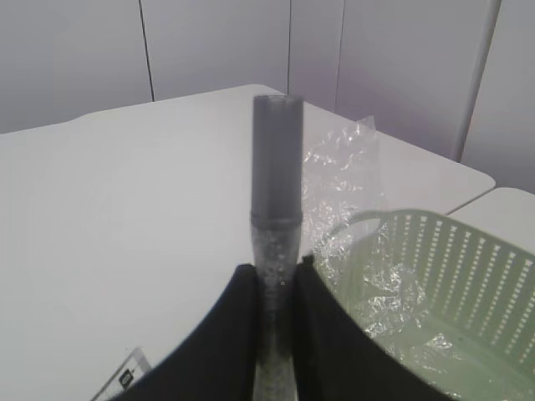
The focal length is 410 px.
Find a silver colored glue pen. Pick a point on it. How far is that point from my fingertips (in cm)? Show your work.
Where the fingertips would meet: pixel (277, 308), depth: about 12.0 cm
Silver colored glue pen: pixel (276, 210), depth: about 10.0 cm
Forward = object depth - fingertip depth = 10.0 - 12.0 = -2.0 cm
Right of the fingertips: about -0.1 cm
Down from the fingertips: about -3.0 cm
Total distance = sqrt(forward^2 + right^2 + down^2) = sqrt((-2.0)^2 + (-0.1)^2 + (-3.0)^2) = 3.6 cm
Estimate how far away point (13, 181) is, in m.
0.561
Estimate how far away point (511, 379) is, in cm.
29.9
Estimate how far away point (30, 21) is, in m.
0.725
